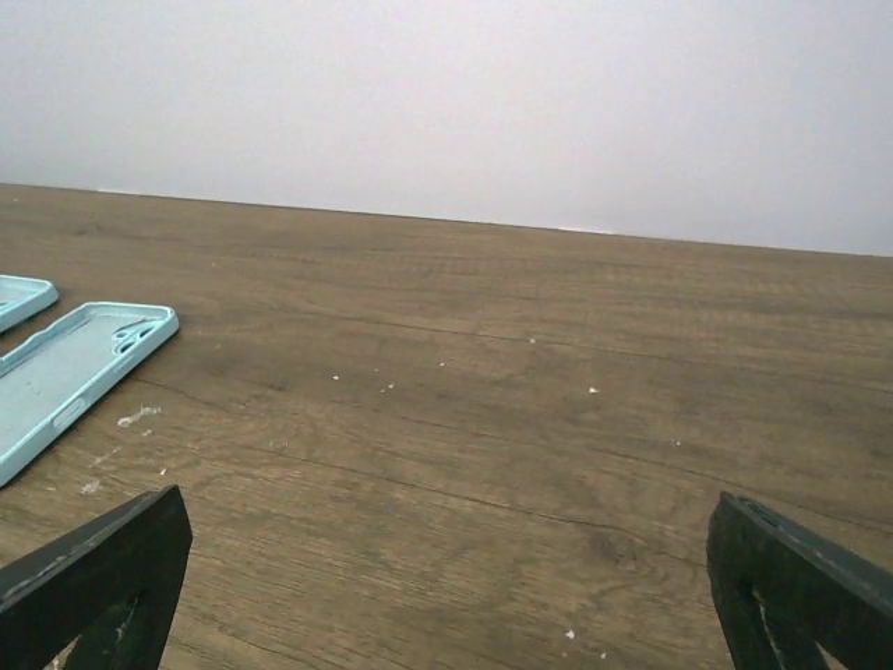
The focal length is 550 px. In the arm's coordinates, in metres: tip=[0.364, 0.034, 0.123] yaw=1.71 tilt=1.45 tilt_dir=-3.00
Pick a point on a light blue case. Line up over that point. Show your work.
Light blue case: at (70, 363)
Going straight down, the gripper lands: below the image
Error right in the image ~ -0.230 m
Error up in the image ~ 0.200 m
Image right, in the arm's axes = (cos(yaw), sin(yaw)) = (cos(1.71), sin(1.71)) = (-0.139, 0.990)
Image up, in the arm's axes = (-sin(yaw), cos(yaw)) = (-0.990, -0.139)
Move = error right * image right + error up * image up = -0.230 * (-0.139, 0.990) + 0.200 * (-0.990, -0.139) = (-0.166, -0.256) m
Target = tip + move = (0.364, 0.034) + (-0.166, -0.256) = (0.198, -0.222) m
Length of the move = sqrt((-0.166)**2 + (-0.256)**2) = 0.305 m
Lined up before moving (within 0.02 m)? 0.305 >= 0.02, so no
